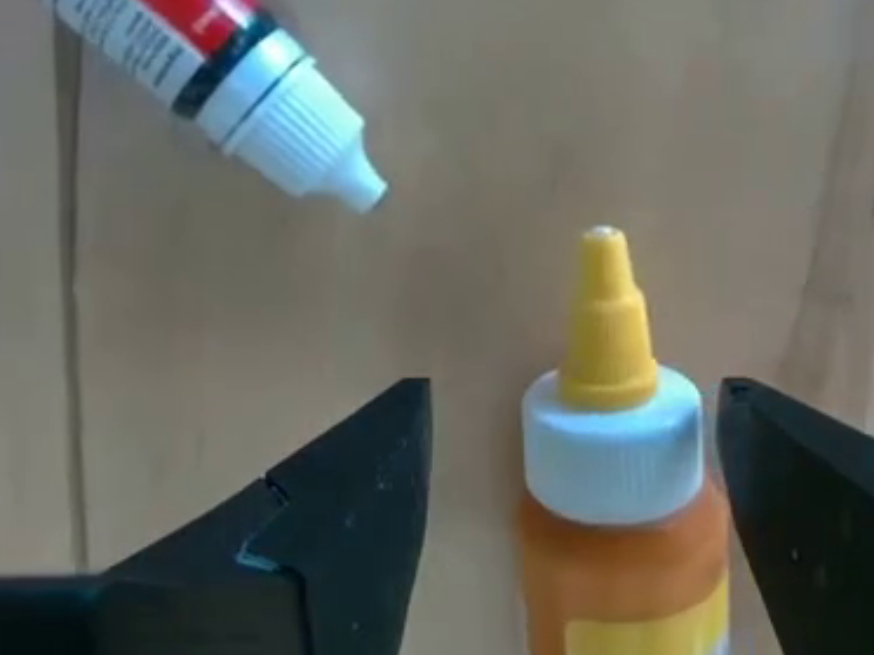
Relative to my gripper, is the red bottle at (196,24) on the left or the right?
Left.

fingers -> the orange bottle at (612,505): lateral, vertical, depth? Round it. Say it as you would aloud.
Right zero centimetres, down one centimetre, back one centimetre.

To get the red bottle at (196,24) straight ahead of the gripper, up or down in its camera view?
Up.

